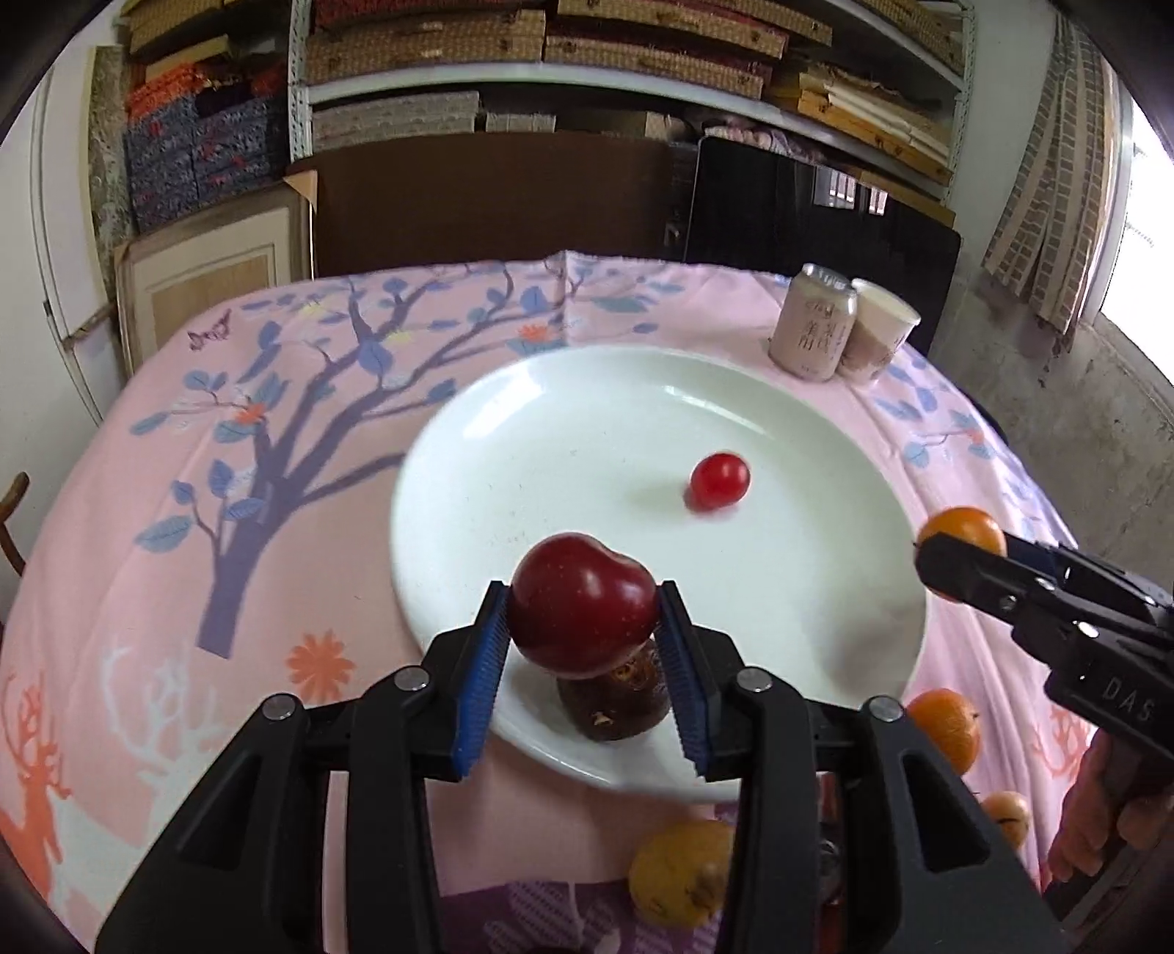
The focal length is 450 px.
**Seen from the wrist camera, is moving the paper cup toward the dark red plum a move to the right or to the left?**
left

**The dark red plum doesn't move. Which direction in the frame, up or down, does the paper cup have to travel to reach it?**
down

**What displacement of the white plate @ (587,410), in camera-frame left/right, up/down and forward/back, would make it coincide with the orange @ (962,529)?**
right by 5 inches, down by 2 inches, back by 6 inches

